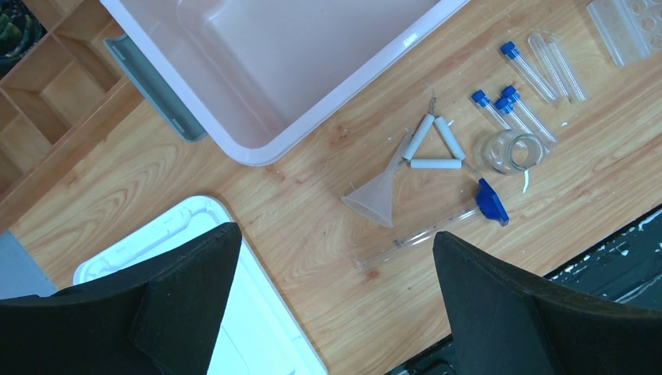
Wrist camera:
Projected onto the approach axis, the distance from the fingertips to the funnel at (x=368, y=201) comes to 13.6 cm.
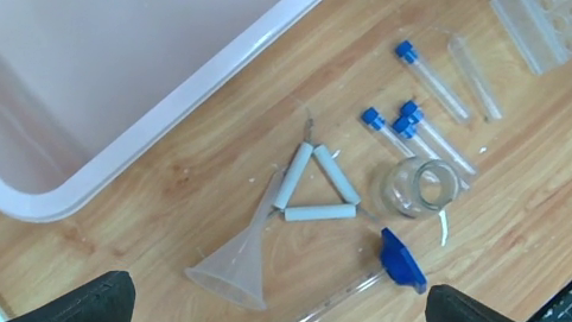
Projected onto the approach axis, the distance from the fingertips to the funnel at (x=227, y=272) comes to 12.2 cm.
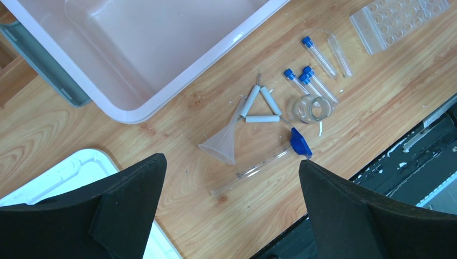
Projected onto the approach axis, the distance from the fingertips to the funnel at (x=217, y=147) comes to 12.2 cm.
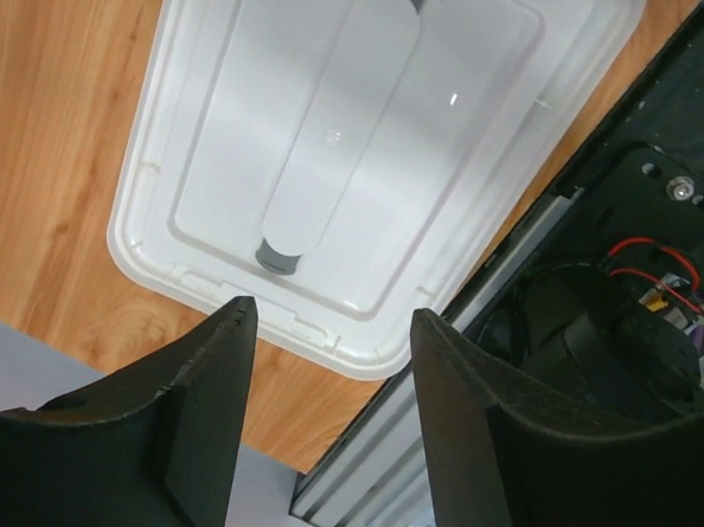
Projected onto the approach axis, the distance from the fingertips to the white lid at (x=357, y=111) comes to 16.8 cm.
